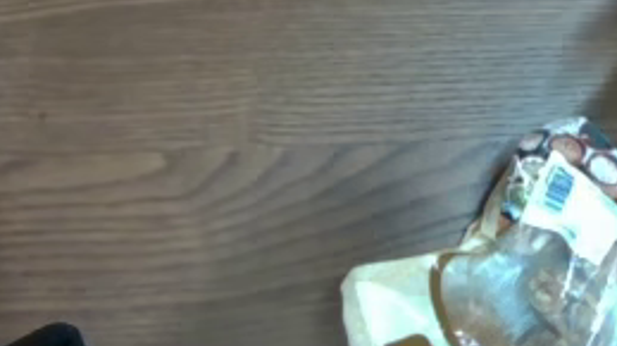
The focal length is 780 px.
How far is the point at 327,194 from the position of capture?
44.6cm

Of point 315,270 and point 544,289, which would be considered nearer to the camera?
point 544,289

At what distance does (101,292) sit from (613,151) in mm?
290

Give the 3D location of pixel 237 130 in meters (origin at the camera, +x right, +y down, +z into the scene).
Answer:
(-0.038, -0.025, 0.461)

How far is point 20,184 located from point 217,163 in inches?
4.33

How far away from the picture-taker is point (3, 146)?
19.11 inches

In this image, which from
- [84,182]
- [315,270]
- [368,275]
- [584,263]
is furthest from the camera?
[84,182]

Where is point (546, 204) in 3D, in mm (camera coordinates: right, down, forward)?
(122, 17, 387)

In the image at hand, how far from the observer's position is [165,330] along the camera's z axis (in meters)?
0.455

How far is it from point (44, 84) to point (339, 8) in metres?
0.174

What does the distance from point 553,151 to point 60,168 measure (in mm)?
276

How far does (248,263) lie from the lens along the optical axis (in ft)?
1.478

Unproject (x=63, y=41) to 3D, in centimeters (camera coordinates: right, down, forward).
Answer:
(-13.8, -7.8, 48.7)

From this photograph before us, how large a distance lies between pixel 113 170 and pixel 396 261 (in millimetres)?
171

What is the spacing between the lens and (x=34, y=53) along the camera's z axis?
0.489 meters

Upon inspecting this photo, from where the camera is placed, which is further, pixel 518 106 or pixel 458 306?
pixel 518 106

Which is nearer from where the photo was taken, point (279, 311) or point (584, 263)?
point (584, 263)

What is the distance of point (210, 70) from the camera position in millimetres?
468

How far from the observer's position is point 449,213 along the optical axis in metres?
0.432

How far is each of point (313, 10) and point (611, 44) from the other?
0.580 feet

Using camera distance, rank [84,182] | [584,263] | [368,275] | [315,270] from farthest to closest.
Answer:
[84,182] > [315,270] > [368,275] > [584,263]

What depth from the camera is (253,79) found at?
0.462 m

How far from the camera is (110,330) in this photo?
1.509 feet
